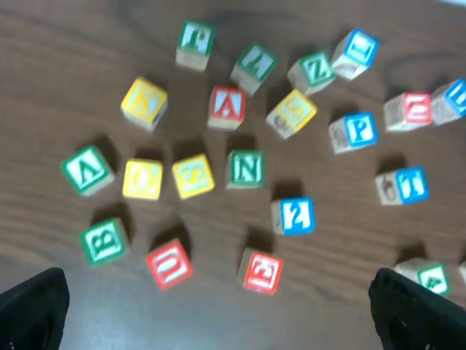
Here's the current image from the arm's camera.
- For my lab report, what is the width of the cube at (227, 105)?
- I'd say 3.2 centimetres.
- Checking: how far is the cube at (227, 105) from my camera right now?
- 28.3 centimetres or so.
